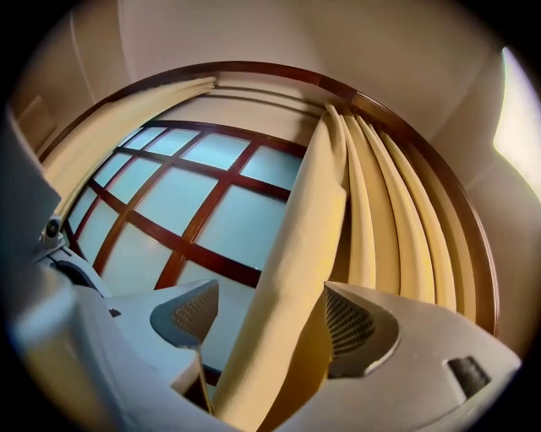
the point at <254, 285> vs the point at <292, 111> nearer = The point at <254, 285>.
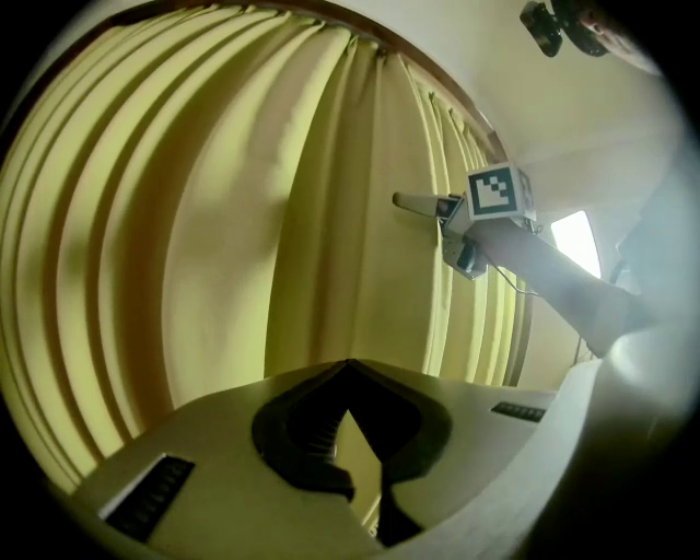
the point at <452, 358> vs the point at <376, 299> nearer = The point at <376, 299>.
